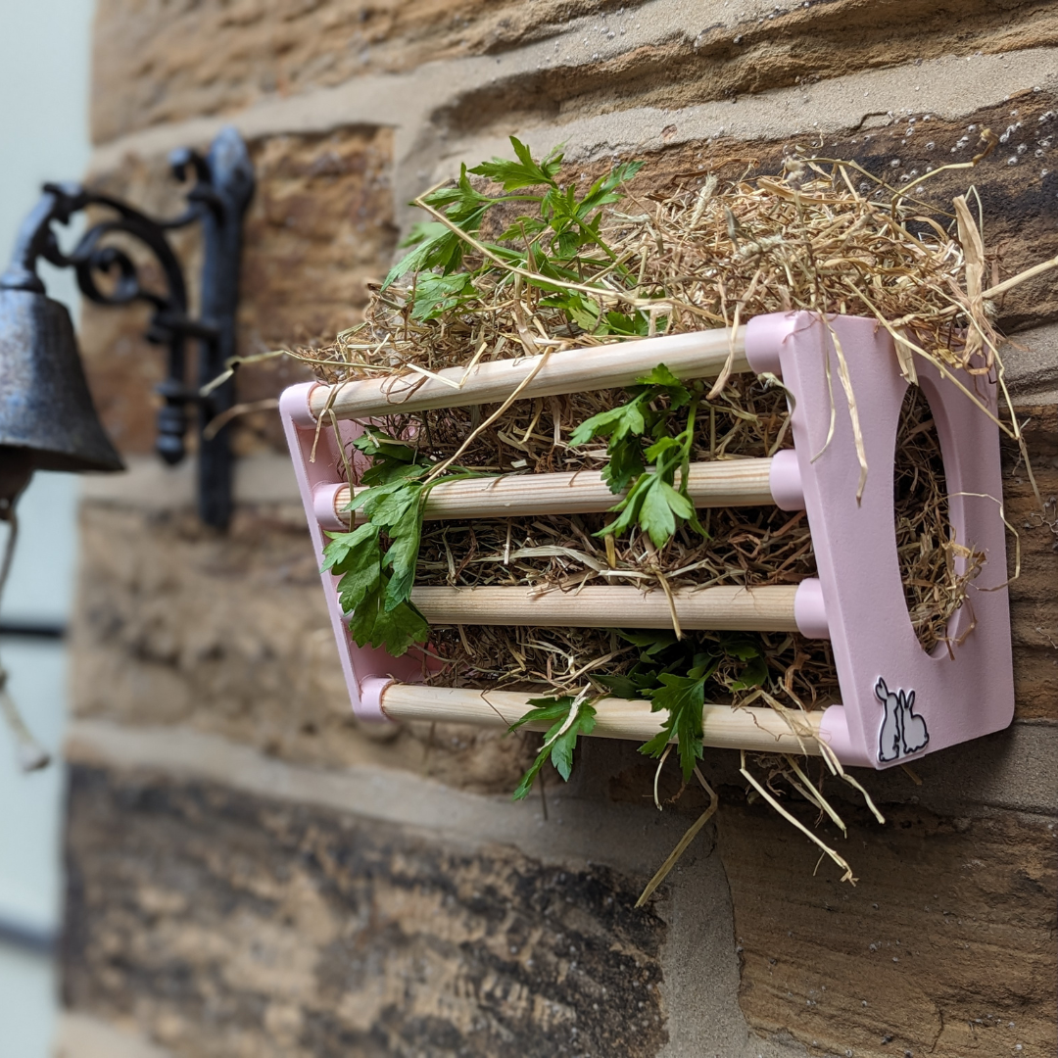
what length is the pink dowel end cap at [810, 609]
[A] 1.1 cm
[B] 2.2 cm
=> [B] 2.2 cm
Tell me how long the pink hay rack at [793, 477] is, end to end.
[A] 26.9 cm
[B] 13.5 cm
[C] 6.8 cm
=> [A] 26.9 cm
